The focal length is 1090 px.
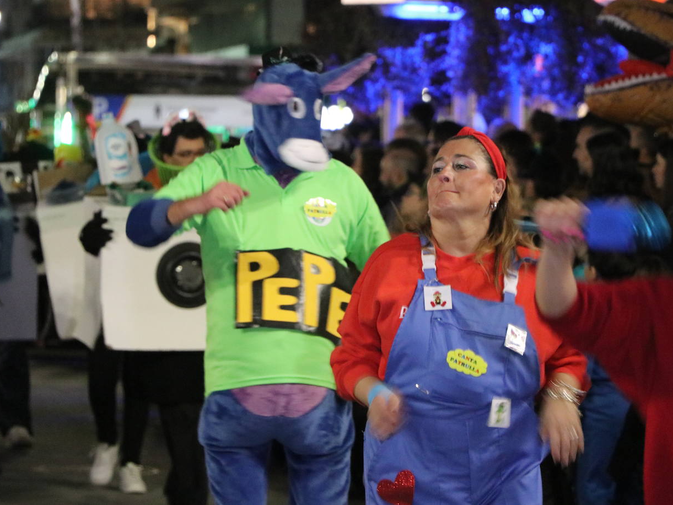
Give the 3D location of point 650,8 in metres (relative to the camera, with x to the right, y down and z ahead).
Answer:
(2.06, -1.60, 7.14)

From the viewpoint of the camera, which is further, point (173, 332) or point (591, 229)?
point (173, 332)

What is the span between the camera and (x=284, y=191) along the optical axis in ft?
13.1

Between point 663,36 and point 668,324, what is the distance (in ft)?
16.6

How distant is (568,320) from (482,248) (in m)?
0.90

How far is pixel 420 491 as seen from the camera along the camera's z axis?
10.4ft

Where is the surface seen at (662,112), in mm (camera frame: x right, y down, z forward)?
(2130, -916, 7107)

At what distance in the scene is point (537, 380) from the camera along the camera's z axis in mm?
3245

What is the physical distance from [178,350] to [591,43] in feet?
29.5

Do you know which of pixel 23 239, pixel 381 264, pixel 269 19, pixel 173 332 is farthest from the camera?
pixel 269 19

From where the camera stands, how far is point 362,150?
8.78 metres

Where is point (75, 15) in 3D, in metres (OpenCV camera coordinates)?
(-9.85, -8.94, 40.86)

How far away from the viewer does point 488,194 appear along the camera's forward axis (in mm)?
3396

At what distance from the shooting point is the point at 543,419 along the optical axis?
319 cm

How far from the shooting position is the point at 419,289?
321 cm

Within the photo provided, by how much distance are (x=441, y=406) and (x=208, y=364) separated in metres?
1.14

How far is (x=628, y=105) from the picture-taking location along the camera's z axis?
719cm

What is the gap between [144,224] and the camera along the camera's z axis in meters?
3.83

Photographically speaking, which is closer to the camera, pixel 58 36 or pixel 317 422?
pixel 317 422

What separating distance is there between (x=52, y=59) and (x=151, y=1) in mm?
20274

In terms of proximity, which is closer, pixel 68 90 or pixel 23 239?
pixel 23 239

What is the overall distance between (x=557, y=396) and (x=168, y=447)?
2683mm

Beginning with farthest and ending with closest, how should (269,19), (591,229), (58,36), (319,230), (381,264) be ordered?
(58,36) > (269,19) > (319,230) > (381,264) > (591,229)
